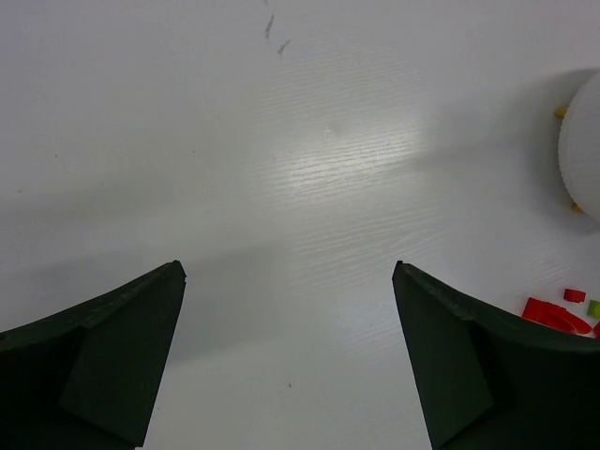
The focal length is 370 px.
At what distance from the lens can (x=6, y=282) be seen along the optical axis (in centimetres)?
24.2

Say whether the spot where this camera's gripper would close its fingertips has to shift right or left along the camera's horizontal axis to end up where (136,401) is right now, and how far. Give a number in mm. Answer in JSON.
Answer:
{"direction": "left", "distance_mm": 43}

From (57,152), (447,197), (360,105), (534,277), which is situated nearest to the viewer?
(57,152)

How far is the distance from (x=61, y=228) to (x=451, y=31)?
331mm

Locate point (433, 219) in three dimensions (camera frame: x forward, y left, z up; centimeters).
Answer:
(30.8, -10.9, 0.5)

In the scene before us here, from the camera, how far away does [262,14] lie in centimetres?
26.4

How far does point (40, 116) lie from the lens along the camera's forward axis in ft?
0.784

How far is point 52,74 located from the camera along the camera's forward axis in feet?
0.782

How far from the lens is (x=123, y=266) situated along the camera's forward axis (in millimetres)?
258

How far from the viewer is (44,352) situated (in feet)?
0.229

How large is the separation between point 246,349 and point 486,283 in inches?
8.48

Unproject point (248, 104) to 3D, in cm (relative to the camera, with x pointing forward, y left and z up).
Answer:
(26.7, 4.0, 8.8)

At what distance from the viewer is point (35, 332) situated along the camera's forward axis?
79 mm

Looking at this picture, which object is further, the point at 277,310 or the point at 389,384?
the point at 389,384

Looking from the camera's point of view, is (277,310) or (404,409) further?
(404,409)

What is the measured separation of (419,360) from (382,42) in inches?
9.87

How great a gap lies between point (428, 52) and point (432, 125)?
57 millimetres

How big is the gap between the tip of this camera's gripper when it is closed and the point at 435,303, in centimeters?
6.3

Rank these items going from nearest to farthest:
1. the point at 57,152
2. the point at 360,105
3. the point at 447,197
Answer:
the point at 57,152, the point at 360,105, the point at 447,197

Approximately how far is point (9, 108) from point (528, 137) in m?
0.398

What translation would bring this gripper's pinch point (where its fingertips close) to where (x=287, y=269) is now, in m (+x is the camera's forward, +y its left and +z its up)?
(0.135, 0.006, -0.015)

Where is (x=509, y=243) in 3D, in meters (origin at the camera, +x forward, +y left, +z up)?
(0.327, -0.184, -0.016)

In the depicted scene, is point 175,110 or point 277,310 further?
point 277,310

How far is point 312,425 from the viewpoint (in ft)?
0.982

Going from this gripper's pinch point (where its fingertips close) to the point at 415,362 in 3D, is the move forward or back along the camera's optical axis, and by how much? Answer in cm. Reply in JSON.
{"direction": "back", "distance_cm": 2.6}

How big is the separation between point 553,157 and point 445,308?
1.018ft

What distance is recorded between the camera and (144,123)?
0.253 metres
